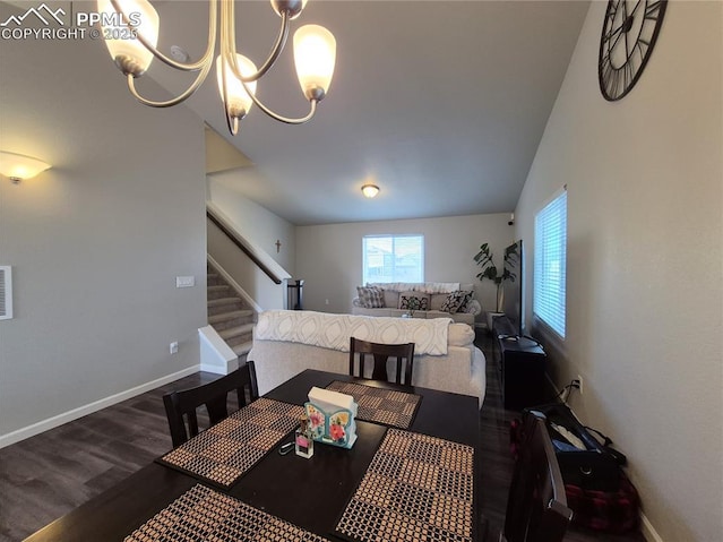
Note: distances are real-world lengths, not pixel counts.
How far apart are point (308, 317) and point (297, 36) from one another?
177 cm

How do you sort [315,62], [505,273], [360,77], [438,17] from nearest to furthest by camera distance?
[315,62] < [438,17] < [360,77] < [505,273]

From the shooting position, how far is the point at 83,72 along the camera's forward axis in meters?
2.47

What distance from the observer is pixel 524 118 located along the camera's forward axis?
122 inches

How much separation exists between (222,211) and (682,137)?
225 inches

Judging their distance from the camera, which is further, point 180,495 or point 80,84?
point 80,84

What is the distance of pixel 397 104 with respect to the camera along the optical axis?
10.0 feet

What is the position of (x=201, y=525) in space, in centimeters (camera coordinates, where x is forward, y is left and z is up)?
(67, 37, -59)

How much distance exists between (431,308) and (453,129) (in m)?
3.32

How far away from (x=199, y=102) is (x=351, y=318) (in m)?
3.08

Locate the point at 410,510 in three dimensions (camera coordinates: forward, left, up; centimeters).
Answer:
(72, -12, -59)

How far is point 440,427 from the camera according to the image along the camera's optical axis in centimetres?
109

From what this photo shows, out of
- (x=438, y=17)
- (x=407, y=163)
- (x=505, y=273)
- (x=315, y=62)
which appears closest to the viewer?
(x=315, y=62)

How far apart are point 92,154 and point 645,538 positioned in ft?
14.6

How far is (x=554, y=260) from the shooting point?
2.86 metres

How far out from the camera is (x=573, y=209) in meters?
2.30

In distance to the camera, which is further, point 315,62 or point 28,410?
point 28,410

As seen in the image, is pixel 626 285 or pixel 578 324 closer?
pixel 626 285

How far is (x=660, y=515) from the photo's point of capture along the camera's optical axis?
49.7 inches

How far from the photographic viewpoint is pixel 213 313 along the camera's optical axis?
14.4ft

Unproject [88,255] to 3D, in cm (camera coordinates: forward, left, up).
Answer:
(251, 236, 14)

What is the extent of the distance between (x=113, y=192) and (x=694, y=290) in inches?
155

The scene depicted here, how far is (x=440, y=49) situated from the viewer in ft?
7.88
